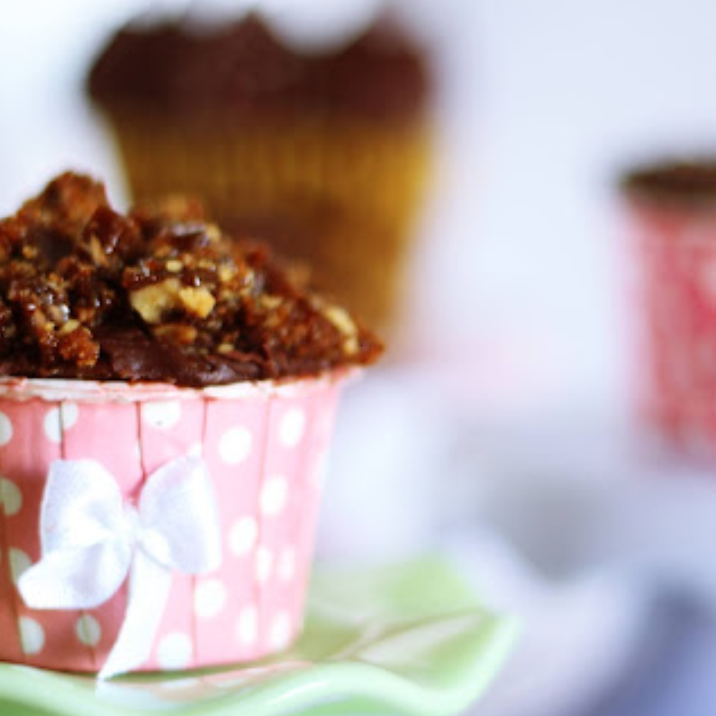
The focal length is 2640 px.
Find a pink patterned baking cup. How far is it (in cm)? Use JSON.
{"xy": [128, 447], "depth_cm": 34.2}
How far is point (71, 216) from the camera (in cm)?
35.6
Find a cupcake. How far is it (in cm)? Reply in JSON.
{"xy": [109, 433], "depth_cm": 34.2}
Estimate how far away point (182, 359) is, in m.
0.34
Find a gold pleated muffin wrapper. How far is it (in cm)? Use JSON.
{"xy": [297, 193], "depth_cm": 55.5}
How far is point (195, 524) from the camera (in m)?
0.34
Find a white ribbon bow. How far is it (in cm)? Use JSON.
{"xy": [123, 547], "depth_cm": 33.9}
